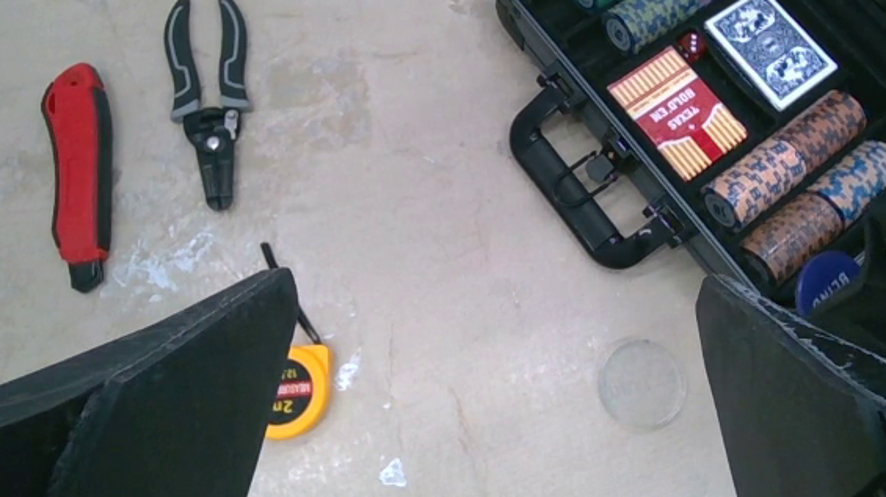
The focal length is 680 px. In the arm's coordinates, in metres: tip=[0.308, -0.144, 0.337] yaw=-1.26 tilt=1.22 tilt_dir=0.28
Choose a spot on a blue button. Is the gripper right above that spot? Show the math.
Blue button: at (822, 268)
Going straight down, the gripper lands at: (475, 392)
Gap right in the picture ~ 0.178 m
Gap up in the picture ~ 0.053 m
Picture right, in the arm's axes = (cos(yaw), sin(yaw)) = (cos(-1.26), sin(-1.26)) = (0.306, -0.952)
Picture up, in the arm's axes = (-sin(yaw), cos(yaw)) = (0.952, 0.306)
Move = gap right * picture right + gap up * picture up = 0.178 * (0.306, -0.952) + 0.053 * (0.952, 0.306) = (0.105, -0.153) m
Target = tip + move = (0.308, -0.144) + (0.105, -0.153) = (0.413, -0.297) m
Length of the move = sqrt(0.105**2 + (-0.153)**2) = 0.186 m
Lined up (within 0.02 m)? 0.186 >= 0.02, so no
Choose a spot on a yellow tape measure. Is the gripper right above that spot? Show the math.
Yellow tape measure: at (306, 375)
Going straight down, the gripper lands at: (475, 392)
Gap right in the picture ~ -0.108 m
Gap up in the picture ~ 0.007 m
Picture right, in the arm's axes = (cos(yaw), sin(yaw)) = (cos(-1.26), sin(-1.26)) = (0.306, -0.952)
Picture up, in the arm's axes = (-sin(yaw), cos(yaw)) = (0.952, 0.306)
Move = gap right * picture right + gap up * picture up = -0.108 * (0.306, -0.952) + 0.007 * (0.952, 0.306) = (-0.026, 0.105) m
Target = tip + move = (0.308, -0.144) + (-0.026, 0.105) = (0.282, -0.039) m
Length of the move = sqrt((-0.026)**2 + 0.105**2) = 0.108 m
Lined up (within 0.02 m)? 0.108 >= 0.02, so no
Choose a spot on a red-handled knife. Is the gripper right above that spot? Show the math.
Red-handled knife: at (74, 107)
Going straight down, the gripper lands at: (475, 392)
Gap right in the picture ~ -0.286 m
Gap up in the picture ~ 0.183 m
Picture right, in the arm's axes = (cos(yaw), sin(yaw)) = (cos(-1.26), sin(-1.26)) = (0.306, -0.952)
Picture up, in the arm's axes = (-sin(yaw), cos(yaw)) = (0.952, 0.306)
Move = gap right * picture right + gap up * picture up = -0.286 * (0.306, -0.952) + 0.183 * (0.952, 0.306) = (0.087, 0.328) m
Target = tip + move = (0.308, -0.144) + (0.087, 0.328) = (0.395, 0.184) m
Length of the move = sqrt(0.087**2 + 0.328**2) = 0.339 m
Lined up (within 0.02 m)? 0.339 >= 0.02, so no
